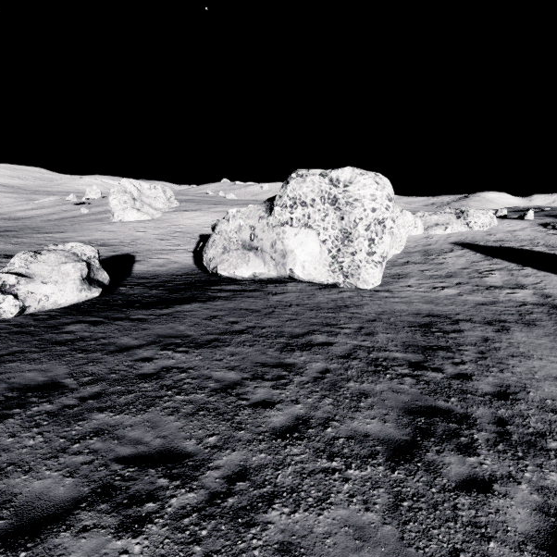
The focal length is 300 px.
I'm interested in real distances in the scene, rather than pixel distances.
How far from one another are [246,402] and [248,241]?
14797mm

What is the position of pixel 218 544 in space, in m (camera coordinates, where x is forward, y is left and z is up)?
(3.82, 0.77, -3.42)

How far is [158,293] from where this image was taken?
1741 cm

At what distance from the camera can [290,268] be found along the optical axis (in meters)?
17.6

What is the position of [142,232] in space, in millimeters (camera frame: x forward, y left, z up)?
(45518, 20834, 7044)

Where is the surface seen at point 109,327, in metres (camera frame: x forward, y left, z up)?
(11.38, 6.44, -1.84)

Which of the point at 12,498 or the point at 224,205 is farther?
the point at 224,205

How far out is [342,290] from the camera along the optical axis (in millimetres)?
18170

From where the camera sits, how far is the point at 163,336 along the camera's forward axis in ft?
34.8

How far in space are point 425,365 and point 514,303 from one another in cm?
1080

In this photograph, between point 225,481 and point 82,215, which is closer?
point 225,481

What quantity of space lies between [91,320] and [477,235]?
3687cm

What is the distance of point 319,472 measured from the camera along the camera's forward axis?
16.4ft

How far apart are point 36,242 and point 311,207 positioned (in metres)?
35.6

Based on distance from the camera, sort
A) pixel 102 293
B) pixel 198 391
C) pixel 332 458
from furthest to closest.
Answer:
pixel 102 293
pixel 198 391
pixel 332 458

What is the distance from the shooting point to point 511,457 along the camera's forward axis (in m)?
5.50

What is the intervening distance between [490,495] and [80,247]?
1887 centimetres

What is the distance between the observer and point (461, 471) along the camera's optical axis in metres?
5.14

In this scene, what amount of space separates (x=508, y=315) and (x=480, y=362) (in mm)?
6486

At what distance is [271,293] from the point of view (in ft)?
57.8

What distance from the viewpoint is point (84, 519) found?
4065 mm

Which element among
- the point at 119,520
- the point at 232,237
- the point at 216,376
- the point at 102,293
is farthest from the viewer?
the point at 232,237

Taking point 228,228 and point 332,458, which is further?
point 228,228
